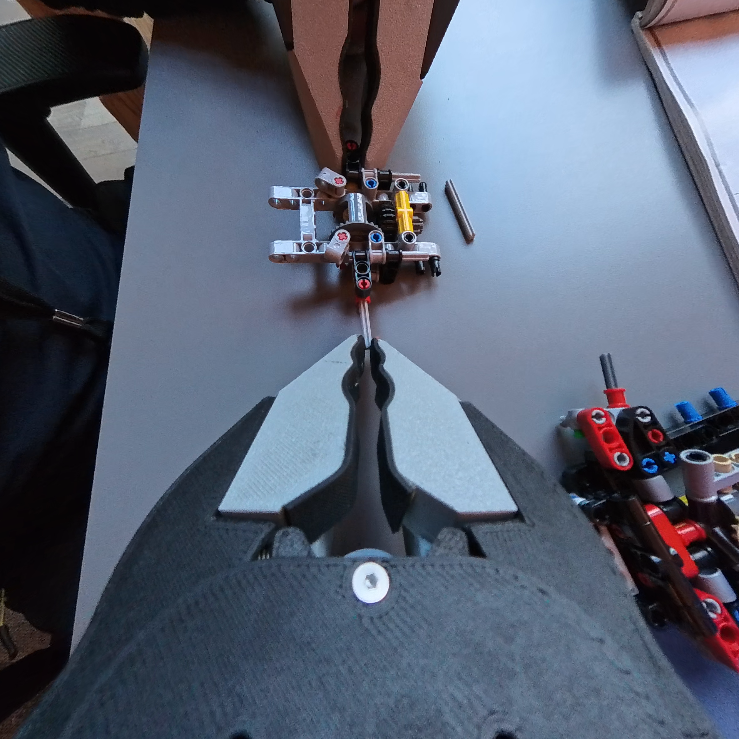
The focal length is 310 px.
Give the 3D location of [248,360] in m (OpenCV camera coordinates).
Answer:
(-0.066, -0.005, 0.167)

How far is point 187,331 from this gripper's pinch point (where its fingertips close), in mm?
106

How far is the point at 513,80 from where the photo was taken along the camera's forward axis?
0.636 feet

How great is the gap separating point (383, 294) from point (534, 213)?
0.094m

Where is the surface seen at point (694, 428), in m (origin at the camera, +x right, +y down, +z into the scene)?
(0.125, 0.023, 0.119)

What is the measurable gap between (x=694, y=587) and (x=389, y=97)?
0.761 feet

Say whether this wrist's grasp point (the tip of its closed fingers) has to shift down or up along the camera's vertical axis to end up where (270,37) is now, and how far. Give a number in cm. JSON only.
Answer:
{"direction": "up", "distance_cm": 23.2}

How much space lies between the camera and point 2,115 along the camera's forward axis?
280 mm

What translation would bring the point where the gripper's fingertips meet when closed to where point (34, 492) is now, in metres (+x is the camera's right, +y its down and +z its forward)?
(-0.234, 0.100, 0.064)

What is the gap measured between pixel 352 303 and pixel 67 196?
0.467 m

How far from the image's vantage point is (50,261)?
8.55 inches

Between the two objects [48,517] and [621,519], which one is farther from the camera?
[48,517]

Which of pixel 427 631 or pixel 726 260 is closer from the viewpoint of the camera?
pixel 427 631

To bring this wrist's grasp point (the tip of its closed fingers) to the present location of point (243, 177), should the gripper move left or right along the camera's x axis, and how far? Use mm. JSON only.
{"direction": "left", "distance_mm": 80}

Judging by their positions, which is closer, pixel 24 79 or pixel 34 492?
pixel 34 492

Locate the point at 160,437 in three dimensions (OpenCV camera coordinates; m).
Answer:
(-0.109, 0.036, 0.161)

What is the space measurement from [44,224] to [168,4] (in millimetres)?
195

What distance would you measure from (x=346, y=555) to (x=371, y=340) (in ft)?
0.315

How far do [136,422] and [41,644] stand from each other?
3.418 ft

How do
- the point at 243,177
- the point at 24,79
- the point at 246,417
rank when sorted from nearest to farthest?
the point at 246,417 < the point at 243,177 < the point at 24,79

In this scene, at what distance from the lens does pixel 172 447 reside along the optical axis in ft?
0.523

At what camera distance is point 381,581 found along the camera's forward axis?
52 mm

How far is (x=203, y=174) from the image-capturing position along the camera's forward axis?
204 millimetres

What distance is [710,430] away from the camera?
0.392ft

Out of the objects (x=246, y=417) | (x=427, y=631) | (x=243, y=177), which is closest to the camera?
(x=427, y=631)

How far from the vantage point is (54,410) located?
8.07 inches

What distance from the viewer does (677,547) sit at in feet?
0.337
